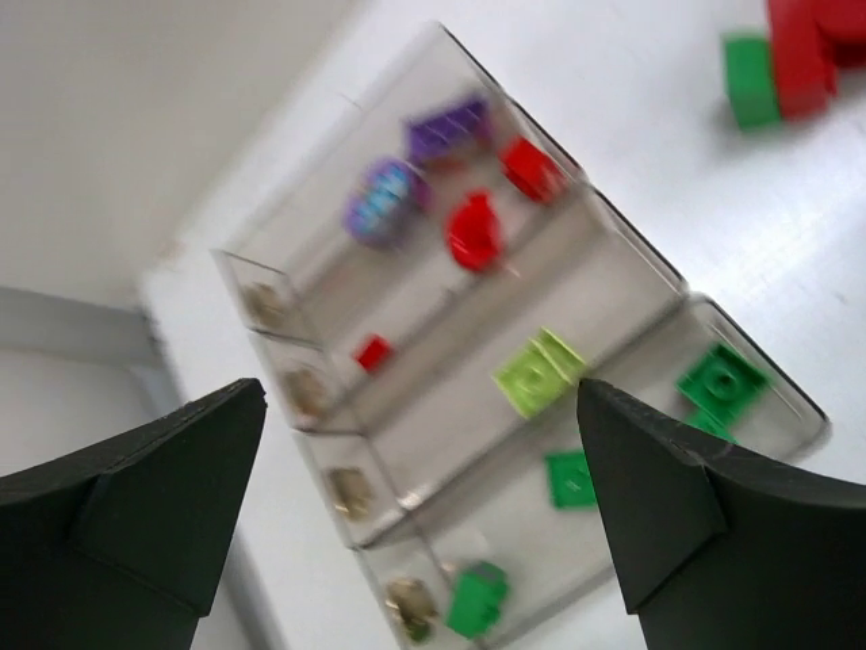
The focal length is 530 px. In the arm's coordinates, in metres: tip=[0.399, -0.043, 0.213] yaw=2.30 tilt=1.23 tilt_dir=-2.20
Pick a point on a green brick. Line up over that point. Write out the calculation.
Green brick: pixel (750, 84)
Where the gripper would land: (594, 436)
Gap right in the image ≈ 0.104 m
Gap up in the image ≈ 0.160 m
Image right, in the arm's axes = (cos(yaw), sin(yaw)) = (cos(2.30), sin(2.30)) = (-0.666, 0.746)
Image up, in the arm's axes = (-sin(yaw), cos(yaw)) = (-0.746, -0.666)
Move = gap right × image right + gap up × image up = 0.104 × (-0.666, 0.746) + 0.160 × (-0.746, -0.666) = (-0.189, -0.029) m
Goal = tip + move = (0.399, -0.043) + (-0.189, -0.029) = (0.210, -0.072) m
Distance to move = √((-0.189)² + (-0.029)²) = 0.191 m
Lined up before moving (within 0.02 m)? 0.191 ≥ 0.02, so no
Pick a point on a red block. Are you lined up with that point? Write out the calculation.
Red block: pixel (376, 351)
Where the gripper would land: (594, 436)
Gap right in the image ≈ -0.143 m
Gap up in the image ≈ 0.065 m
Image right, in the arm's axes = (cos(yaw), sin(yaw)) = (cos(2.30), sin(2.30)) = (-0.666, 0.746)
Image up, in the arm's axes = (-sin(yaw), cos(yaw)) = (-0.746, -0.666)
Move = gap right × image right + gap up × image up = -0.143 × (-0.666, 0.746) + 0.065 × (-0.746, -0.666) = (0.047, -0.150) m
Goal = tip + move = (0.399, -0.043) + (0.047, -0.150) = (0.446, -0.193) m
Distance to move = √(0.047² + (-0.150)²) = 0.157 m
Lined up (within 0.02 m)? 0.157 ≥ 0.02, so no
